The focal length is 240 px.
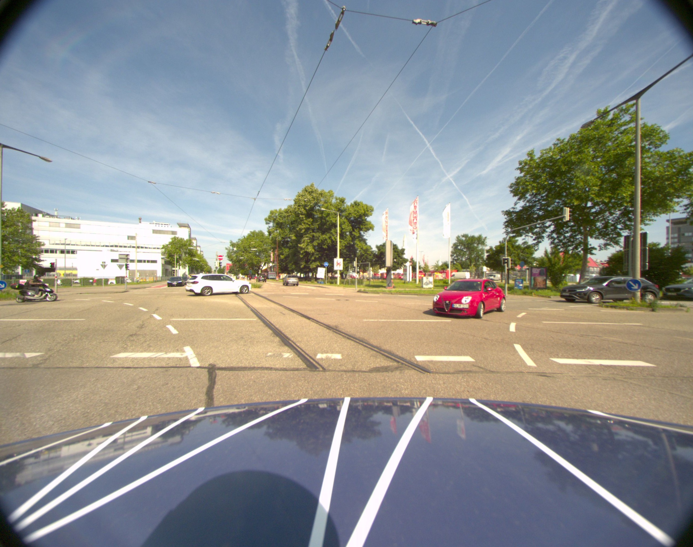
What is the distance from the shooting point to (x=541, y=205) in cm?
2076

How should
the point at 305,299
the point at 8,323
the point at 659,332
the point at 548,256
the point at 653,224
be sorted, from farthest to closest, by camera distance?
the point at 548,256, the point at 653,224, the point at 305,299, the point at 8,323, the point at 659,332

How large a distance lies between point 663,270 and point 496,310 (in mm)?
29864

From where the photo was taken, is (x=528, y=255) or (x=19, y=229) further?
(x=19, y=229)

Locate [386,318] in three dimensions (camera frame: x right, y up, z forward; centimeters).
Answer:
(147, -162, 933)

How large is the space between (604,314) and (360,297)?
1341 centimetres

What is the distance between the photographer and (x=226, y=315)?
10030 mm

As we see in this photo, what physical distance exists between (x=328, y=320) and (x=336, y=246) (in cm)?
4666

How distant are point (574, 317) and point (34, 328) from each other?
19.4m

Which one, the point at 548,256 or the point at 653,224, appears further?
the point at 548,256

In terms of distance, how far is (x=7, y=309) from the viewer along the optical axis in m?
12.2

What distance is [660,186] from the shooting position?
15.1 meters

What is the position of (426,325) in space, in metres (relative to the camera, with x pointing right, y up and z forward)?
(2.58, -1.61, 7.99)

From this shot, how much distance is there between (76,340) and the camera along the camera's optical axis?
6.33 m

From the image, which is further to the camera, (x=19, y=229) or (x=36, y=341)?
(x=19, y=229)

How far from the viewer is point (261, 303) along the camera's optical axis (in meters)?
14.4

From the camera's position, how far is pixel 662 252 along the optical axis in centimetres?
2543

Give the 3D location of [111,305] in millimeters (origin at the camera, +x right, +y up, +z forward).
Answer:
(-12811, -1611, 13169)

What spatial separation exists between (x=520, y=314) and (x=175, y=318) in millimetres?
14170

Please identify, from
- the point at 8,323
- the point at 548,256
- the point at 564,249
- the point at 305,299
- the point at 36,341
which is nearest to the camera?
the point at 36,341

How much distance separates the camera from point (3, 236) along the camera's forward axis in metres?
39.5

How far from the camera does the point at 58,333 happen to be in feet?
23.2

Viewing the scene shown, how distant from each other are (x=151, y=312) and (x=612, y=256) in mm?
43158
